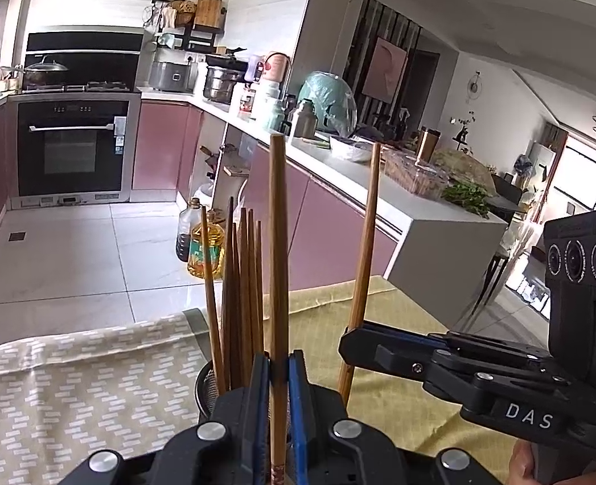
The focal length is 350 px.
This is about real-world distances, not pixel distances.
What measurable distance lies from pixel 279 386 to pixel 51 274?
5.720ft

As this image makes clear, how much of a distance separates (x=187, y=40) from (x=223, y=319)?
275.7 cm

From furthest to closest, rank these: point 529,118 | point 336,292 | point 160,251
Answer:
point 529,118 → point 160,251 → point 336,292

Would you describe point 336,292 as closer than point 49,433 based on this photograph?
No

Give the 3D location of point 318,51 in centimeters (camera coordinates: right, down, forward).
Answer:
(12.6, -105.2, 173.1)

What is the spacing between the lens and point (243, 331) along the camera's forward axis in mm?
255

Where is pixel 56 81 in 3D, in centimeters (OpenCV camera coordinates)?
(-153.7, -109.9, 170.8)

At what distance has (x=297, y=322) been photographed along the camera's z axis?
0.467m

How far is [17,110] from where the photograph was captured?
1497mm

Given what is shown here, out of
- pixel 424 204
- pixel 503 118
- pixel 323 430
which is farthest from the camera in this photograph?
pixel 503 118

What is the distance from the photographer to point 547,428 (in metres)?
0.092

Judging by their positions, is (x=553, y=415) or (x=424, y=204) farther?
(x=424, y=204)

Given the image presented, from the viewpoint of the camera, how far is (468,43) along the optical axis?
366.6cm

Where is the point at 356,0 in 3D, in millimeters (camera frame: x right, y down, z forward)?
(628, -2489, 2942)

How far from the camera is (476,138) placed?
4.611m

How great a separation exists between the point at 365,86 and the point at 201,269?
286.2cm

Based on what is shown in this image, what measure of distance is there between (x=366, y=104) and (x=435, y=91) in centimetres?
125.0

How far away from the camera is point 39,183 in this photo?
181.3 cm

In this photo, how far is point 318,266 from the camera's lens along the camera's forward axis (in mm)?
1097

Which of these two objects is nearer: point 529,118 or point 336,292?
point 336,292

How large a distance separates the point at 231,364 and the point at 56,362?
0.636 ft

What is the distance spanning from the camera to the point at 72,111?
1.730 m

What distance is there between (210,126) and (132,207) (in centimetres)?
81.3
